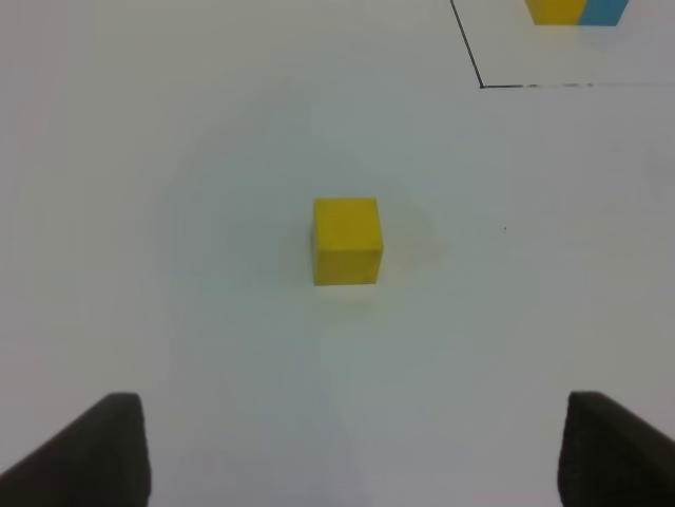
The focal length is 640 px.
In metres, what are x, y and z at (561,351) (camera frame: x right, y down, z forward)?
(0.136, 0.061, 0.389)

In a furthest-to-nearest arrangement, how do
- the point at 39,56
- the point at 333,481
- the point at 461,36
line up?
the point at 461,36 > the point at 39,56 > the point at 333,481

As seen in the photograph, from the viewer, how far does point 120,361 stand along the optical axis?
369 mm

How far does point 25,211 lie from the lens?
1.396ft

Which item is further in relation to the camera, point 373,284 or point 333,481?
point 373,284

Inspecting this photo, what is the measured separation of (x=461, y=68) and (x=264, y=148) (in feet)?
0.60

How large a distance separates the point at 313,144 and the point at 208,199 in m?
0.09

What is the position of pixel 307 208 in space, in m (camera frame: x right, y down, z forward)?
(-0.020, -0.028, 0.440)

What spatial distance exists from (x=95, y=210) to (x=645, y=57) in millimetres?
460

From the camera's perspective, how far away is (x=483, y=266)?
0.42 m

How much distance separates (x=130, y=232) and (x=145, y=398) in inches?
4.61

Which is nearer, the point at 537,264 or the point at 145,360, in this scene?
the point at 145,360

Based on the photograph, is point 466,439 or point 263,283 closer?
point 466,439

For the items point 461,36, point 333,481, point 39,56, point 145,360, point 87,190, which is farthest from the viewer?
point 461,36

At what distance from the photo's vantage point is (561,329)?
398 mm

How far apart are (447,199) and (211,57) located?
22.7 cm

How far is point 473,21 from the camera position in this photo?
565mm

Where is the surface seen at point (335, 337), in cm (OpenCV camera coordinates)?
(0.0, 5.3, 38.6)

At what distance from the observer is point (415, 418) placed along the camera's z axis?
36.0 cm

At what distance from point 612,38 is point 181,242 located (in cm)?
40.9

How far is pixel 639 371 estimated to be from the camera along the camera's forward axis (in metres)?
0.38

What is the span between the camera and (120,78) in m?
0.50

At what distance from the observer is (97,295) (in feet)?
1.29
